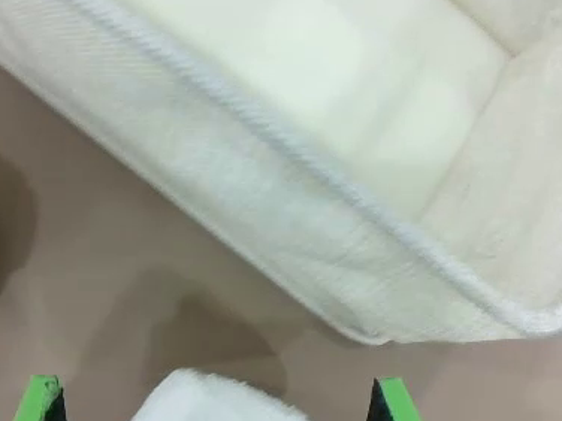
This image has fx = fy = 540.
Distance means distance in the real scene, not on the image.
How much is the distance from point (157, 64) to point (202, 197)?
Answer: Point (157, 64) and point (202, 197) are 3.3 inches apart.
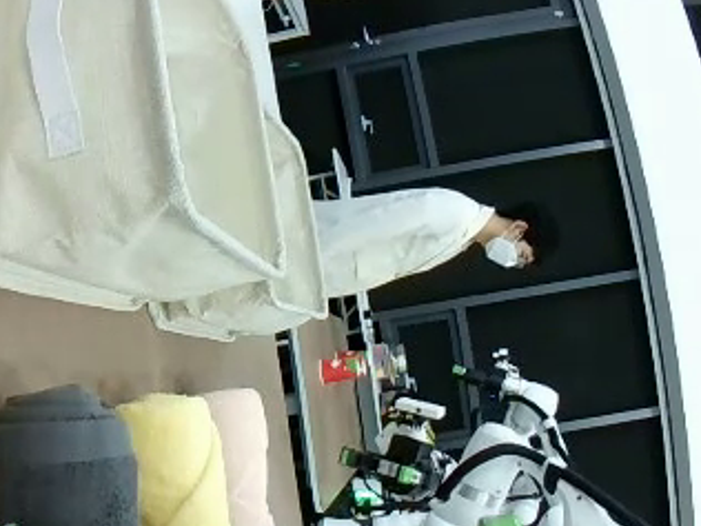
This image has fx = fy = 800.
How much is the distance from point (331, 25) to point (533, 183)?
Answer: Point (331, 25) and point (533, 183) are 60.4 inches apart.
